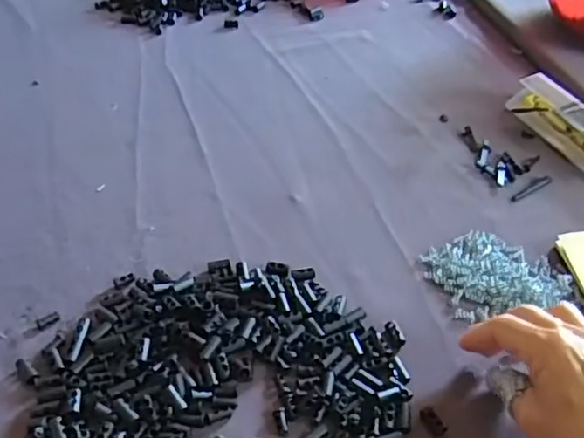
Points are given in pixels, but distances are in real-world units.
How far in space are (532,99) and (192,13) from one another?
43.3 centimetres

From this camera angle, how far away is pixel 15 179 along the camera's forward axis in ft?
1.890

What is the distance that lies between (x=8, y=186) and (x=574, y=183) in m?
0.522

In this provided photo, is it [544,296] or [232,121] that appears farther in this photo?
[232,121]

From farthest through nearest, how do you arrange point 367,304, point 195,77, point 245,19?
point 245,19 > point 195,77 > point 367,304

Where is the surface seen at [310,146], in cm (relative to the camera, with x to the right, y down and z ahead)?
(1.8, -7.1, 62.0)

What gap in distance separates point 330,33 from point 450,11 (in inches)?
7.02

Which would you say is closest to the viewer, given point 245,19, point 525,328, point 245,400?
point 525,328

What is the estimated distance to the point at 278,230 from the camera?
0.526 metres

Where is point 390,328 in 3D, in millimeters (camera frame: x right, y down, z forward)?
(71, 79, 451)

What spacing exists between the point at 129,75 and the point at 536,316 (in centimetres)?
50.8

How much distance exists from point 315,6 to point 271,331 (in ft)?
1.781

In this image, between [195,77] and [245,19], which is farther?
[245,19]

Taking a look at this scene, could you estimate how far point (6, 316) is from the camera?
1.487ft

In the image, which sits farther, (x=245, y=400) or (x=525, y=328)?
(x=245, y=400)

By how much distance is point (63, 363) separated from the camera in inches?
16.46

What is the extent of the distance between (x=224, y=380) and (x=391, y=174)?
0.268 meters

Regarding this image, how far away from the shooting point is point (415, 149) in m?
0.617

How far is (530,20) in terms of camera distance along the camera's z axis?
788 millimetres

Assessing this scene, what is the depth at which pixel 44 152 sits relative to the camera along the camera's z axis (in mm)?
602

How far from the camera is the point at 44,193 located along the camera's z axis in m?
0.562

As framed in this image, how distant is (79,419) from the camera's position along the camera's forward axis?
382 mm

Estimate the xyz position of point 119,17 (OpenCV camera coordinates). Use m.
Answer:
(-0.219, -0.254, 0.803)
